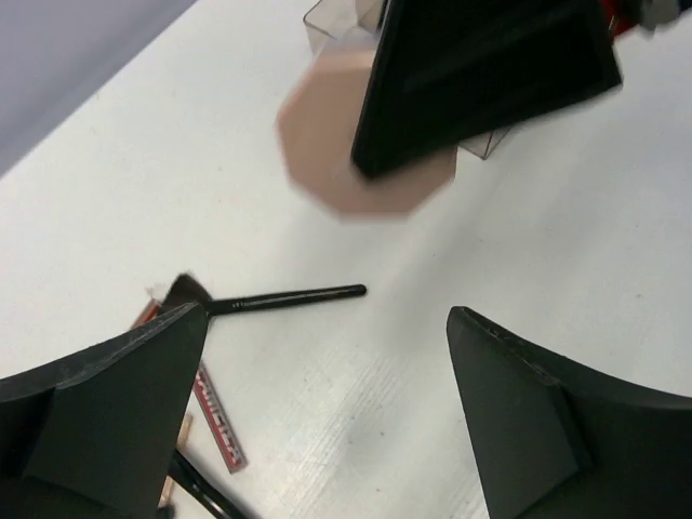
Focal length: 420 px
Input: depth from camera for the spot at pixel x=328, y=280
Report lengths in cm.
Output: 38 centimeters.
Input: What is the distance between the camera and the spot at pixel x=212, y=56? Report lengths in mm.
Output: 505 millimeters.
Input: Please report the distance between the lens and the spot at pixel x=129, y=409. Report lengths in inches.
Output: 4 inches.
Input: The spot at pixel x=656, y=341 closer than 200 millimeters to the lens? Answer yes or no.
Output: No.
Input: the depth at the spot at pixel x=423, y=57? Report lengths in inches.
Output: 4 inches.
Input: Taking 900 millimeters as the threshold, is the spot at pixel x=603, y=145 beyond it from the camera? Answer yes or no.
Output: No.
